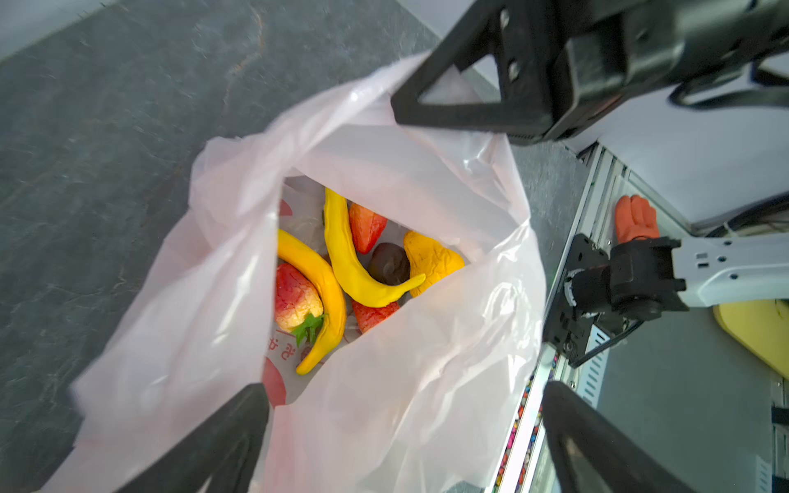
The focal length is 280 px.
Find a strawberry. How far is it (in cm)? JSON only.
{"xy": [368, 224], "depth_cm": 33.1}
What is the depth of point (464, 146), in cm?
14.4
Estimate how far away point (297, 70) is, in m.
0.406
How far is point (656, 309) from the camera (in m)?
0.312
